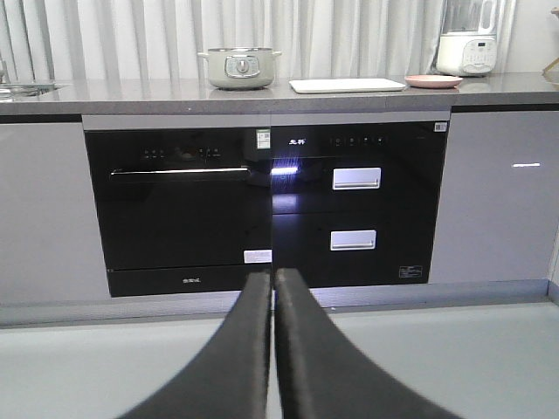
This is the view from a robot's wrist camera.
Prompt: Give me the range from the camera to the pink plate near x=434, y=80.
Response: Around 1.48 meters.

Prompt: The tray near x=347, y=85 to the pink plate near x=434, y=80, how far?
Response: 0.29 meters

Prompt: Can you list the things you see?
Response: A pot, a white board, a pinkish dish, a white appliance, a counter and dark cabinet fronts

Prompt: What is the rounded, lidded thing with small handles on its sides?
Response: A cooking pot

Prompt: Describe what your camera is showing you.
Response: A kitchen-like counter with grey sides and glossy black fronts stands on a pale floor, with a few kitchen items along its top.

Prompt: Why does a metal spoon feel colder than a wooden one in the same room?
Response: Metal conducts heat away from your hand faster than wood does.

